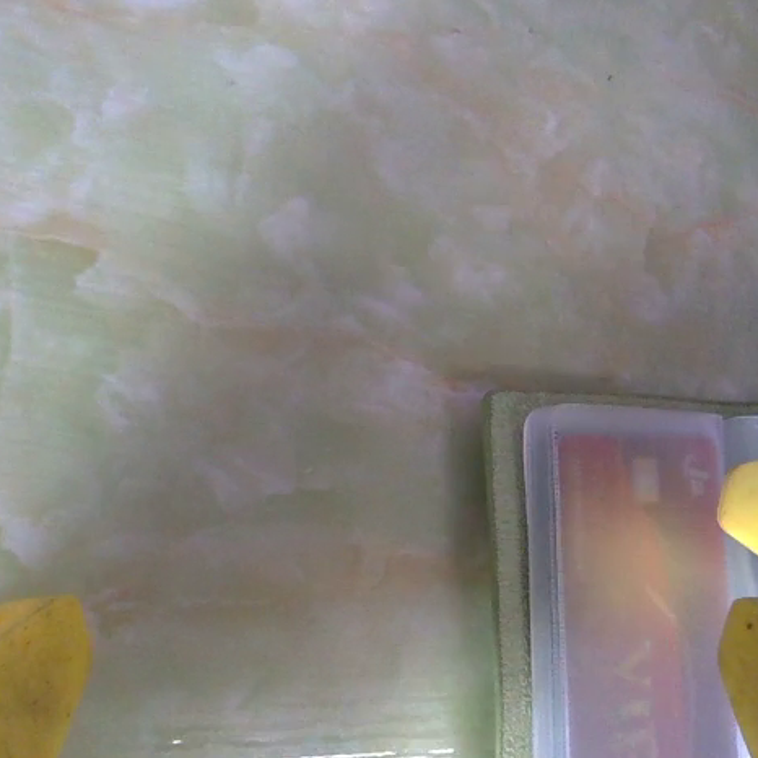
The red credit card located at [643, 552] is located 86 millimeters from the end effector's fingertips.
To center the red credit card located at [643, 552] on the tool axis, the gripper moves 59 millimeters to the right and 39 millimeters down.
